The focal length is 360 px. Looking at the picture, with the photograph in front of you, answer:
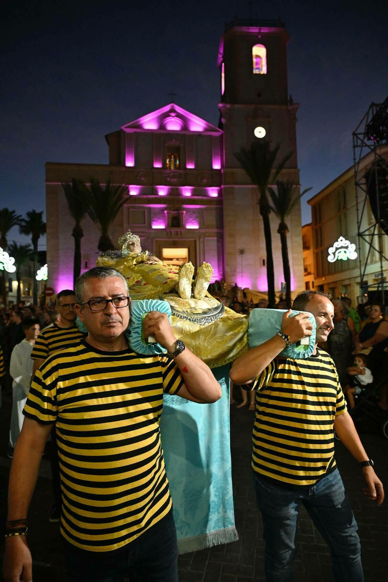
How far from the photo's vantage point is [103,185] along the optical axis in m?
30.3

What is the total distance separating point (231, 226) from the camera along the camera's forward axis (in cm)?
3072

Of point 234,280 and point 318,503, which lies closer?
point 318,503

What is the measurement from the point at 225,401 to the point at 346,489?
7.13 ft

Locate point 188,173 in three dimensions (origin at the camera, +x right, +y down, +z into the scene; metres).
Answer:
(-0.44, -10.28, 31.11)

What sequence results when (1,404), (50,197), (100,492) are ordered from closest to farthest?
1. (100,492)
2. (1,404)
3. (50,197)

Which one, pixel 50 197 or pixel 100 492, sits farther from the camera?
pixel 50 197

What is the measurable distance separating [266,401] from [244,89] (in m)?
35.0

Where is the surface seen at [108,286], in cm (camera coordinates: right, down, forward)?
(-39, -2, 161)

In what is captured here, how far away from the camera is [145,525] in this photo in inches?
63.0

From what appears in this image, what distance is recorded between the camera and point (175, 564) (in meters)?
1.70

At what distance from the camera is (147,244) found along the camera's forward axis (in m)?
30.1

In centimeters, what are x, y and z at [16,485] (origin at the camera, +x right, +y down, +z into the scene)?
(-74, 80, 147)

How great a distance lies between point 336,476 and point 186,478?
3.95 ft

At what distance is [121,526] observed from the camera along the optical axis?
1.53m

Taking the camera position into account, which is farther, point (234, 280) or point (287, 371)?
point (234, 280)

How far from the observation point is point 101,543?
151 cm

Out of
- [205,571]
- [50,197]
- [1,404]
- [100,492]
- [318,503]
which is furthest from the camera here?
[50,197]

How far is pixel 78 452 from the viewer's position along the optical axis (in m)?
1.52

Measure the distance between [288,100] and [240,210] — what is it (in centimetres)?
1108

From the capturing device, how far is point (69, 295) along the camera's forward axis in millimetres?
3723

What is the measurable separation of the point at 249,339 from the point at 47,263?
1183 inches

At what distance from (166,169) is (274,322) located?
3094cm
